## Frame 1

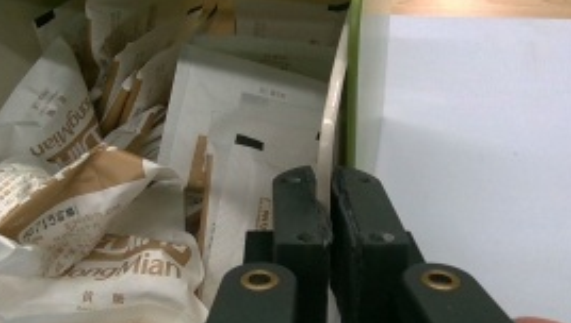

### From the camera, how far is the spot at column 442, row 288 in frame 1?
The spot at column 442, row 288 in frame 1 lies at roughly 6.8 centimeters from the camera.

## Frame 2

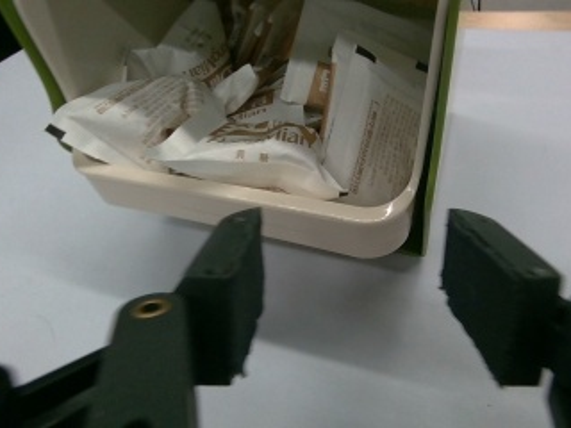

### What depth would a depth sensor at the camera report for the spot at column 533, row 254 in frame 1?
Relative to the camera, the spot at column 533, row 254 in frame 1 sits at a depth of 19.1 centimeters.

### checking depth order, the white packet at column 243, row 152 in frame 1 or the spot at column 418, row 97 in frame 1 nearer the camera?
The nearer to the camera, of the white packet at column 243, row 152 in frame 1 and the spot at column 418, row 97 in frame 1, is the white packet at column 243, row 152 in frame 1.

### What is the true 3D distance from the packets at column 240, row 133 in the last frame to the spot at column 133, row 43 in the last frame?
The Euclidean distance from the packets at column 240, row 133 in the last frame to the spot at column 133, row 43 in the last frame measures 7.3 centimeters.

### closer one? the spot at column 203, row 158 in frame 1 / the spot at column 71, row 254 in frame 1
In the depth comparison of the spot at column 203, row 158 in frame 1 and the spot at column 71, row 254 in frame 1, the closer one is the spot at column 71, row 254 in frame 1.

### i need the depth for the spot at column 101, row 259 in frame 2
Seen from the camera, the spot at column 101, row 259 in frame 2 lies at a depth of 20.6 centimeters.

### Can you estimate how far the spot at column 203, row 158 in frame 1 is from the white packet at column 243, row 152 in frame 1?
The estimated distance from the spot at column 203, row 158 in frame 1 to the white packet at column 243, row 152 in frame 1 is 1.4 centimeters.

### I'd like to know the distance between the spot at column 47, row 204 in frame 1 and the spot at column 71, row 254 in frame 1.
A straight line from the spot at column 47, row 204 in frame 1 to the spot at column 71, row 254 in frame 1 would be 1.5 centimeters long.

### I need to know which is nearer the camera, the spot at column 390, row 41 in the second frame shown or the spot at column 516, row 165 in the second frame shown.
Between the spot at column 390, row 41 in the second frame shown and the spot at column 516, row 165 in the second frame shown, the lens is nearest to the spot at column 390, row 41 in the second frame shown.

